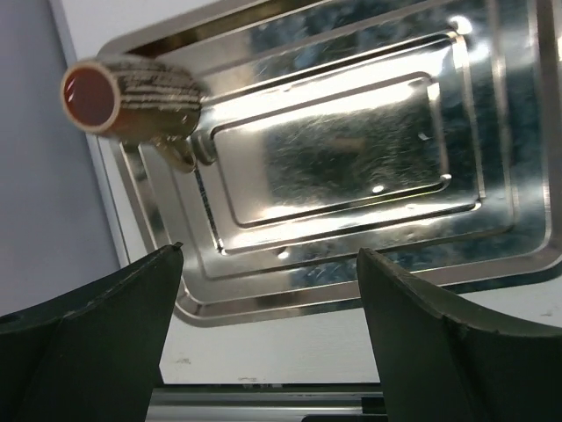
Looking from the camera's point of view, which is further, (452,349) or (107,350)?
(107,350)

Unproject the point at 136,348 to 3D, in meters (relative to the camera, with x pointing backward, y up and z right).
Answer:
(-0.105, -0.041, -0.044)

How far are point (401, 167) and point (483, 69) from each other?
0.280 feet

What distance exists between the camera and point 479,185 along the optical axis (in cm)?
25.9

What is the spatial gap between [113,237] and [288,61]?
236mm

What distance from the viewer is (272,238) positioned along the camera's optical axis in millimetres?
299

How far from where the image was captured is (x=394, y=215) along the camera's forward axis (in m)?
0.28

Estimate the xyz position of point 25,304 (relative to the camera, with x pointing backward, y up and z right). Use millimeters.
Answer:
(-272, -71, -203)

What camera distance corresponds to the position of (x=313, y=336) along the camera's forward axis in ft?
1.04

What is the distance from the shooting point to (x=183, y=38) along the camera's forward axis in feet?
0.88

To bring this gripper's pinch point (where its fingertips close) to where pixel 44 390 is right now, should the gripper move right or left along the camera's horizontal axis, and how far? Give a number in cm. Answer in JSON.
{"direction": "left", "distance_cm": 4.1}

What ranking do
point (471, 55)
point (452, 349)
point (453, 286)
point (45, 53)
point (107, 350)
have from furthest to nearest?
point (45, 53) → point (453, 286) → point (471, 55) → point (107, 350) → point (452, 349)

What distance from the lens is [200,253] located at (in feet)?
1.03

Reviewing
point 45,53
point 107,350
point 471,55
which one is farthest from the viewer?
point 45,53

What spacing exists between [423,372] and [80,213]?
34.2 cm

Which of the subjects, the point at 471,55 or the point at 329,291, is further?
the point at 329,291

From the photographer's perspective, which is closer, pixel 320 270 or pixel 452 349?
pixel 452 349

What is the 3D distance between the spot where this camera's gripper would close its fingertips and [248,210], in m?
0.15

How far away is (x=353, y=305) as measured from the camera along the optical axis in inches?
11.81

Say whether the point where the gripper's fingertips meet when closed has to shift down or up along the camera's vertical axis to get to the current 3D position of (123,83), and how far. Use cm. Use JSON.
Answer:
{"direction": "up", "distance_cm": 9.7}

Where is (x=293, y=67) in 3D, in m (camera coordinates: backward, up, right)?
(-0.260, 0.112, 0.011)

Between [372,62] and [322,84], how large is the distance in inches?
1.53

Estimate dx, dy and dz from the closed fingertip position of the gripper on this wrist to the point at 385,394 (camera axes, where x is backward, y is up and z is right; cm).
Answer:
(4.0, -4.0, 3.9)

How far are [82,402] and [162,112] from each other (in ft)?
0.65

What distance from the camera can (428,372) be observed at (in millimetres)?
77

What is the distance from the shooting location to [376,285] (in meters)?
0.12

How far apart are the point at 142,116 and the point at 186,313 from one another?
0.19 metres
